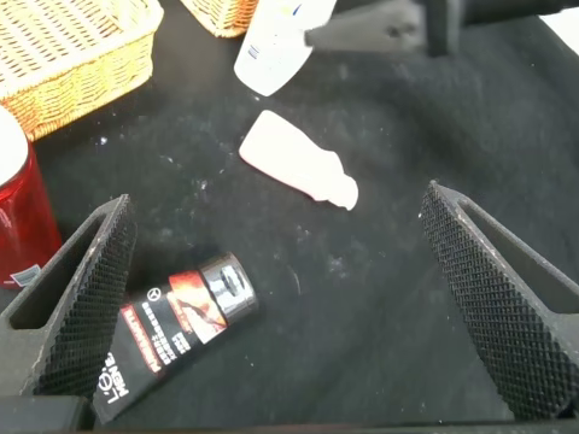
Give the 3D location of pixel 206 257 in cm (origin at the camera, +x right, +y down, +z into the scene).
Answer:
(-6.7, 3.3, 31.1)

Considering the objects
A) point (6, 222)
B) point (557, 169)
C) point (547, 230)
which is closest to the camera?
point (6, 222)

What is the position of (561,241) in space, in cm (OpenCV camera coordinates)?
(31.3, 2.9, 48.5)

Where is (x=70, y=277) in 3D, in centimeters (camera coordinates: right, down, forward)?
(-5.1, 1.4, 8.5)

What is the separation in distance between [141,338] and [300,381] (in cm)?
12.9

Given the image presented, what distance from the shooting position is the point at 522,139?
53.3 centimetres

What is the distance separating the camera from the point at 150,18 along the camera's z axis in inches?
11.58

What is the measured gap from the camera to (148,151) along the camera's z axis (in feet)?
1.066

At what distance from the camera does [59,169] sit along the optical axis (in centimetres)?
28.9

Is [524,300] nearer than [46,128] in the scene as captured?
Yes

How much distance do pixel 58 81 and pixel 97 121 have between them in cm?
5.7

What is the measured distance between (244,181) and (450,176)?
0.244 meters

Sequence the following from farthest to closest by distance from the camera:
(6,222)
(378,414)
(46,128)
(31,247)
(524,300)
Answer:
(378,414) → (46,128) → (31,247) → (6,222) → (524,300)

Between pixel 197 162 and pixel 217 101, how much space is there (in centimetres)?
7.2

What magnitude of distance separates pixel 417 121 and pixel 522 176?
0.494ft

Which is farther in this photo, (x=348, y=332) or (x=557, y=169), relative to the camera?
(x=557, y=169)

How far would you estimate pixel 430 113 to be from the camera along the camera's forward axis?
48.6 cm

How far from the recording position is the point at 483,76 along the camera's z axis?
0.556 meters

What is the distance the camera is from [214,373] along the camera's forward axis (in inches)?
11.04

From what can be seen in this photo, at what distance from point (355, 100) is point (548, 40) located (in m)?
0.422

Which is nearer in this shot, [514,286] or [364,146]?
[514,286]

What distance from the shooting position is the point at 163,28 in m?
0.381

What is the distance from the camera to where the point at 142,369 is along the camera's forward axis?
0.245 meters
